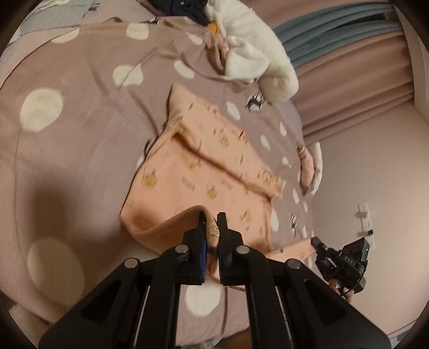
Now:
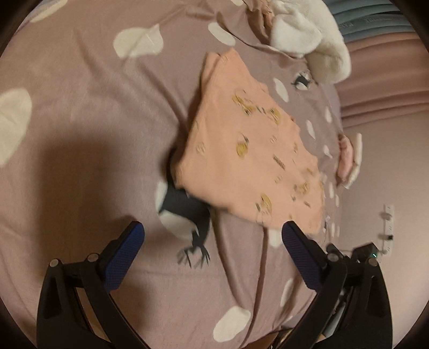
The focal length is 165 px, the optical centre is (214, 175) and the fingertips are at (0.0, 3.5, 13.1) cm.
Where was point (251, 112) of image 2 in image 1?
[204, 127]
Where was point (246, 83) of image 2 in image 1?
[201, 107]
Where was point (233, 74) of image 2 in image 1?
[190, 99]
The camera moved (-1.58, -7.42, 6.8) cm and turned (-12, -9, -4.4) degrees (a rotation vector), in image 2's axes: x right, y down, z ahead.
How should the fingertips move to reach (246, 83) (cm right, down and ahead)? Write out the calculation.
Match in image 1: (201, 107)
Lens distortion: too large to triangulate
Depth ≈ 21.6 cm
Right of the camera ≈ 4.7 cm
Down from the camera ≈ -13.7 cm
Offset = (right, down, depth) - fingertips = (4.7, -13.7, 21.6) - (0.0, 3.5, 13.1) = (4.7, -17.2, 8.5) cm
Would closing now pinch that exact spot? no
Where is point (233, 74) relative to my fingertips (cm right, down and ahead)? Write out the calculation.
Match in image 1: (190, 99)
Lens distortion: too large to triangulate
Depth ≈ 20.0 cm
Right of the camera ≈ 2.6 cm
Down from the camera ≈ -14.3 cm
Offset = (right, down, depth) - fingertips = (2.6, -14.3, 20.0) - (0.0, 3.5, 13.1) = (2.6, -17.8, 6.9) cm
Would closing now pinch that exact spot? no
